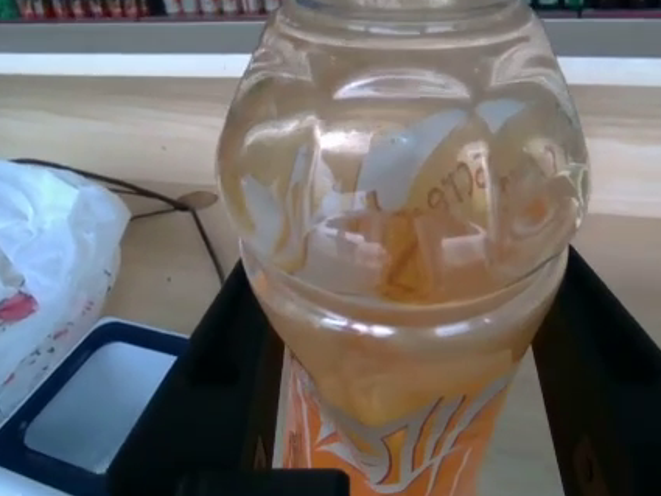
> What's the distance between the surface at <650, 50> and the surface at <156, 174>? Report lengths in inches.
21.0in
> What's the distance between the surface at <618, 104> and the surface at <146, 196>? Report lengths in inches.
19.7in
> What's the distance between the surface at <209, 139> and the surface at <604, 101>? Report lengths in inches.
16.4in
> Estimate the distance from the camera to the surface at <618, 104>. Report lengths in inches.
17.3in
